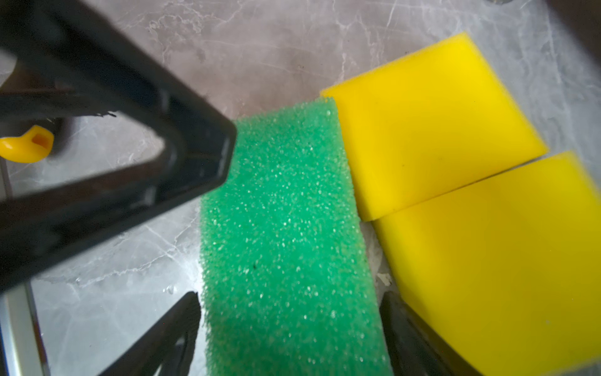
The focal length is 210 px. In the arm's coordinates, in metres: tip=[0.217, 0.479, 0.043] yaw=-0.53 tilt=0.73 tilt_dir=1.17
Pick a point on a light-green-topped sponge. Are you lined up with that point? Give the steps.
Light-green-topped sponge: pixel (285, 228)
Going straight down, the gripper lands at: (291, 302)
Offset right in the picture ≈ 0.001 m
Offset up in the picture ≈ 0.030 m
Picture right, in the arm's axes = (cos(yaw), sin(yaw)) = (cos(-0.53), sin(-0.53)) = (0.863, -0.506)
Picture up, in the arm's axes = (-sin(yaw), cos(yaw)) = (0.506, 0.863)
Move = offset right · picture right + offset up · picture up = 0.001 · (0.863, -0.506) + 0.030 · (0.506, 0.863) = (0.016, 0.025) m
New position = tip + move = (0.217, 0.479) + (0.016, 0.025) = (0.233, 0.504) m
Length of the move = √(0.016² + 0.025²) = 0.030 m
Lined up (within 0.02 m)? 0.030 ≥ 0.02, so no
